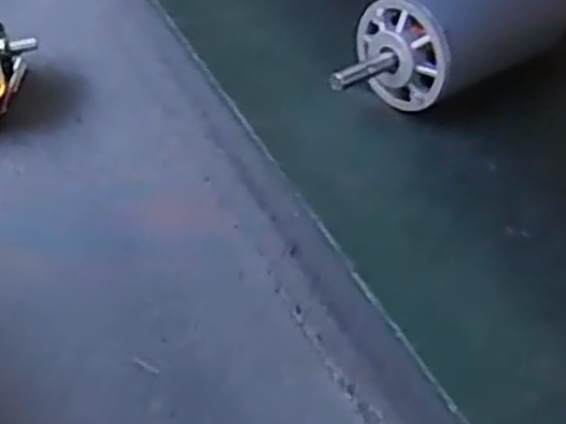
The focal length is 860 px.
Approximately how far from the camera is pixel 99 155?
50.7cm

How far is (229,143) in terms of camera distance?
52.0 cm

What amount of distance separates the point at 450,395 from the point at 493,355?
0.118ft

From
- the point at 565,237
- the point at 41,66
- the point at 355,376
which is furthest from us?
the point at 41,66

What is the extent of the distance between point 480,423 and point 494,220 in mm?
144

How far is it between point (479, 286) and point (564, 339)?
0.163 feet

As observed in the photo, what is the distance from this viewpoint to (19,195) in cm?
48.1

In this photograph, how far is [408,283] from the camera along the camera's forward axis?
0.461 meters

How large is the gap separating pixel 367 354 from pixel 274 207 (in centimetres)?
10.4

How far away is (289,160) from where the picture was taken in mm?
519

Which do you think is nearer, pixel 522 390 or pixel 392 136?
pixel 522 390

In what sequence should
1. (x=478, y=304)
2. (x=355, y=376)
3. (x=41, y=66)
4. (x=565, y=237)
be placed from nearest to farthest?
(x=355, y=376) < (x=478, y=304) < (x=565, y=237) < (x=41, y=66)

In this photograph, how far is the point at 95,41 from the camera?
0.582 metres

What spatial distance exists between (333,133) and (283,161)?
4.4 cm

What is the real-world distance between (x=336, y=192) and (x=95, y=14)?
0.781ft

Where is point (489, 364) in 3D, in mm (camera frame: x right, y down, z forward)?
(100, 74, 425)

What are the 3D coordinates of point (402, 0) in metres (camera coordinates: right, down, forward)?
(0.074, -0.131, 0.533)

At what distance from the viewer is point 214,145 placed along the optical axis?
516mm

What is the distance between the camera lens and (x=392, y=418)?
1.307 ft

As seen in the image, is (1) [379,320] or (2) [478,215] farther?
(2) [478,215]

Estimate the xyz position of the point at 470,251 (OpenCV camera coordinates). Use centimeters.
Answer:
(10.5, 2.2, 48.6)

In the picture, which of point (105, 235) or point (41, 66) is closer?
point (105, 235)

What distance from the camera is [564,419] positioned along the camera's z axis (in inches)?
16.22
